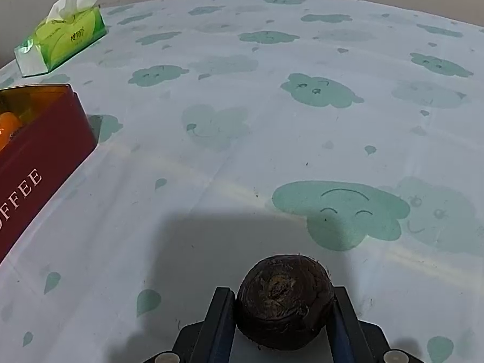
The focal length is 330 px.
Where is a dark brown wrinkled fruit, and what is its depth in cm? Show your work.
Location: (286, 294)
Endpoints: (269, 346), (300, 255)
Apparent size = √((300 − 269)² + (346 − 255)²) = 96 px
Real size ≈ 3.4 cm
Distance = focal length × real size ÷ apparent size = 330 × 3.4 ÷ 96 = 11.7 cm
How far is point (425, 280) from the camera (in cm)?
13.6
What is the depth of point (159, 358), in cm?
7.6
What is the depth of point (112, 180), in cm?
19.2
